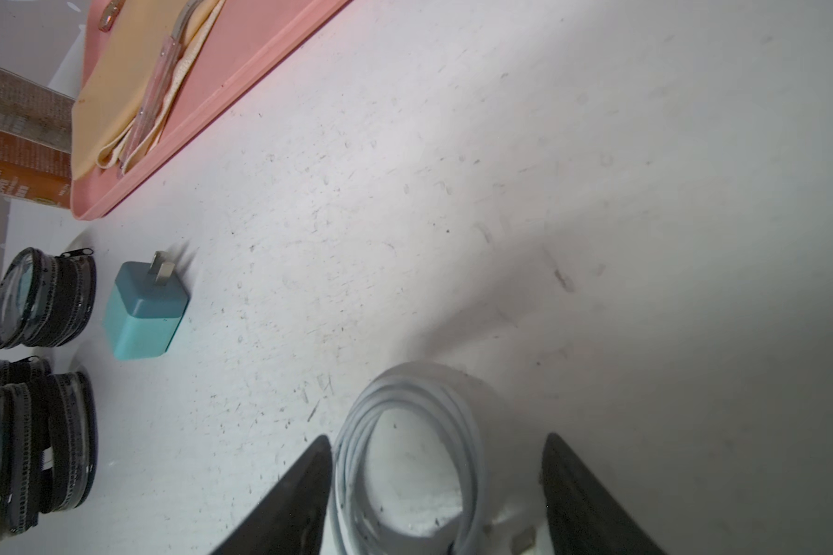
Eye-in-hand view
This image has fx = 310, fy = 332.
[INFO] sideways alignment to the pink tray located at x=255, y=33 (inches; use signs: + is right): -4.7
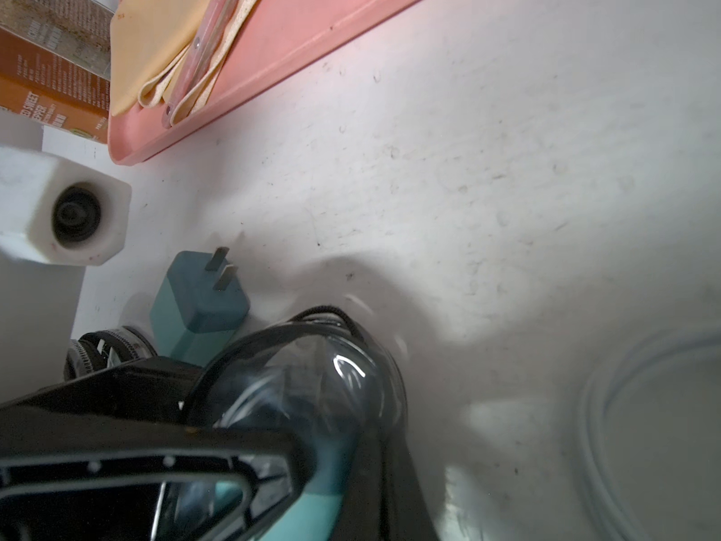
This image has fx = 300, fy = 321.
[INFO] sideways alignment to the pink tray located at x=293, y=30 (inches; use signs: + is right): -1.9
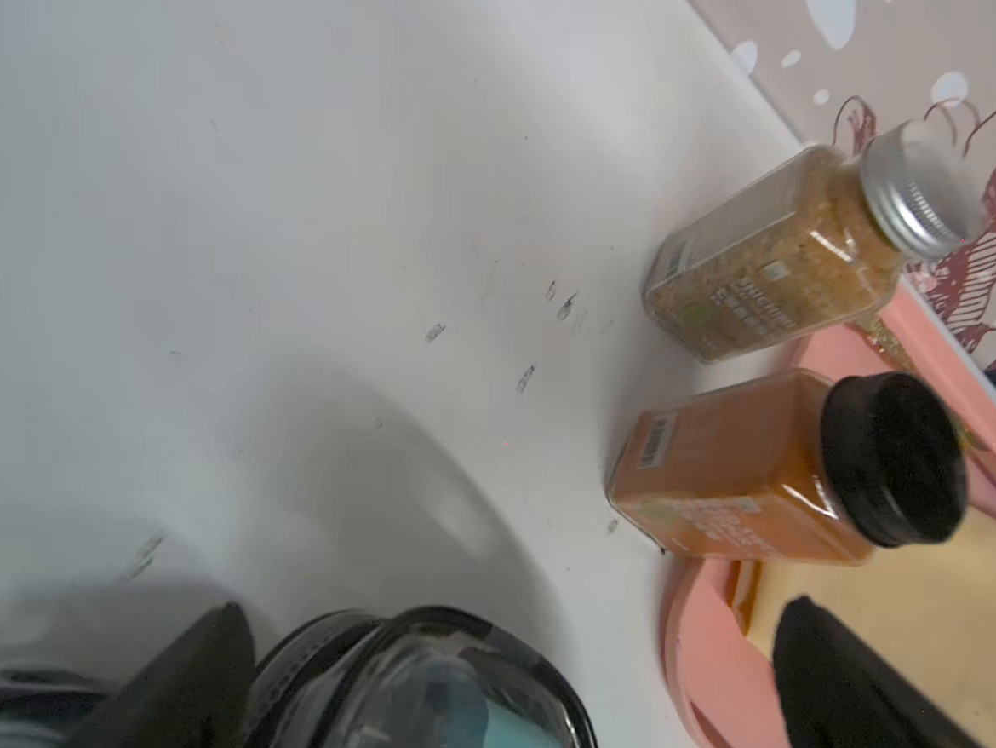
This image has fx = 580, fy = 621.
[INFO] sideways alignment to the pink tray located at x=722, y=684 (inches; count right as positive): 3.2
